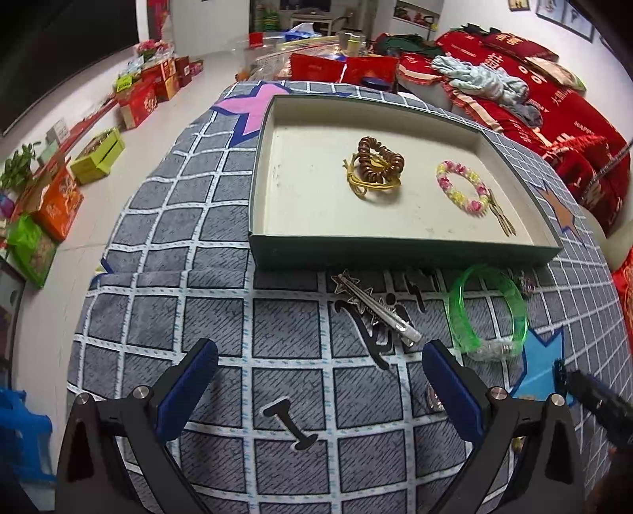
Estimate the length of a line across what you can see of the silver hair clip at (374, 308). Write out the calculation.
Physical size ~ 6.4 cm
Edge pixels: (333, 275), (416, 343)
Apparent size = sqrt((416 - 333)**2 + (343 - 275)**2) = 107 px
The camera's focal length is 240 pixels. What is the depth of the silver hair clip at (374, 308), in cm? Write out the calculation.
Distance from the camera = focal length * physical size / apparent size = 240 * 6.4 / 107 = 14.4 cm
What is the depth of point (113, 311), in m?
0.12
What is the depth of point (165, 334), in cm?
12.0
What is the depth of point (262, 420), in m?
0.10
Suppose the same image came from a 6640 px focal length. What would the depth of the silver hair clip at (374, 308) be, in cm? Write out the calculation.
Distance from the camera = focal length * physical size / apparent size = 6640 * 6.4 / 107 = 397.2 cm
